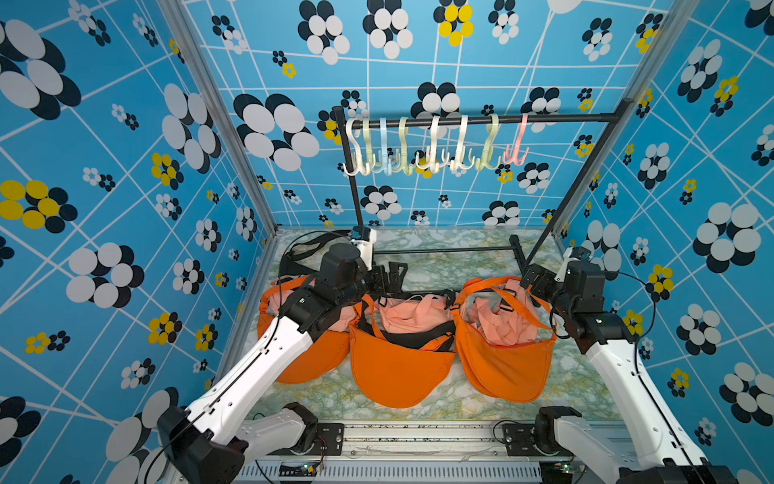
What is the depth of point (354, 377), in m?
0.80
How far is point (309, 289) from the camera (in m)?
0.55
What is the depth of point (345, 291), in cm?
56.2
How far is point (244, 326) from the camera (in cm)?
98.2
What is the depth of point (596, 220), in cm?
102.8
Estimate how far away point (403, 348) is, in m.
0.86
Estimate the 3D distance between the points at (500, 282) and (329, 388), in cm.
60.0
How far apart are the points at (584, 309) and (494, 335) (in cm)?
33.7
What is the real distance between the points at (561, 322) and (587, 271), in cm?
47.3
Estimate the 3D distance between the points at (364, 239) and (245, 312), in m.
0.68
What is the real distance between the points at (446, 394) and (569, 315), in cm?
42.2
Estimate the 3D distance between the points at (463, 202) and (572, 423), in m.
0.81
